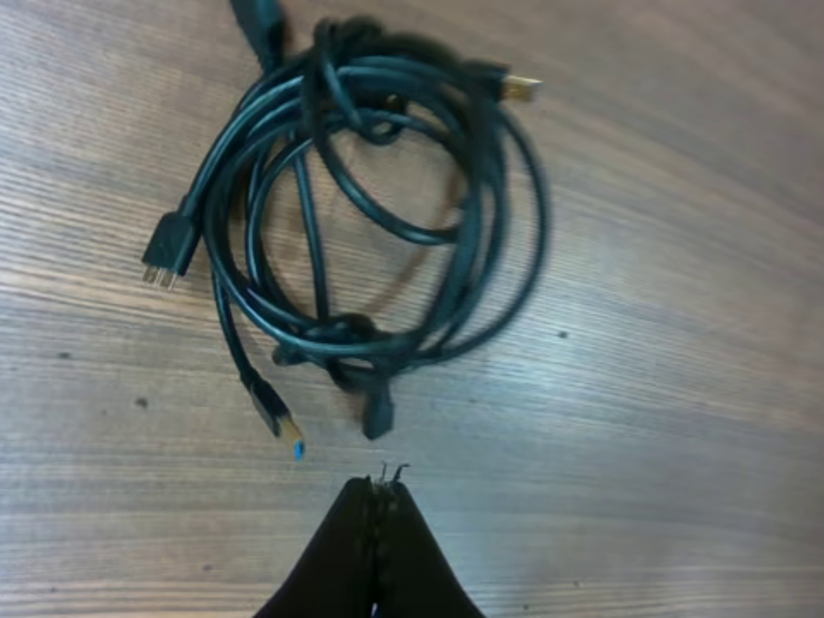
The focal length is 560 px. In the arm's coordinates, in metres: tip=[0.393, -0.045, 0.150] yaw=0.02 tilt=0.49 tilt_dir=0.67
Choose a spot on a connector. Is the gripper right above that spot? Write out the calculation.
Connector: at (169, 254)
Spot straight below the gripper: (236, 331)
Error right in the picture ≈ -0.027 m
Error up in the picture ≈ 0.035 m
Picture right, in the arm's axes = (cos(yaw), sin(yaw)) = (cos(0.02), sin(0.02)) = (1.000, 0.020)
Picture up, in the arm's axes = (-sin(yaw), cos(yaw)) = (-0.020, 1.000)
Move = error right · picture right + error up · picture up = -0.027 · (1.000, 0.020) + 0.035 · (-0.020, 1.000) = (-0.028, 0.034) m
New position = tip + move = (0.393, -0.045) + (-0.028, 0.034) = (0.365, -0.011) m
Length of the move = √((-0.028)² + 0.034²) = 0.044 m
Lined up (within 0.02 m)? 0.044 ≥ 0.02, so no
